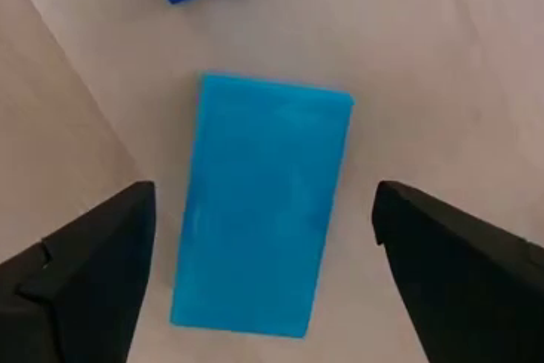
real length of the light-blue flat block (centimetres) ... 6
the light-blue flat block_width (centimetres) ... 3
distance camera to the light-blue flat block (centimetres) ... 11
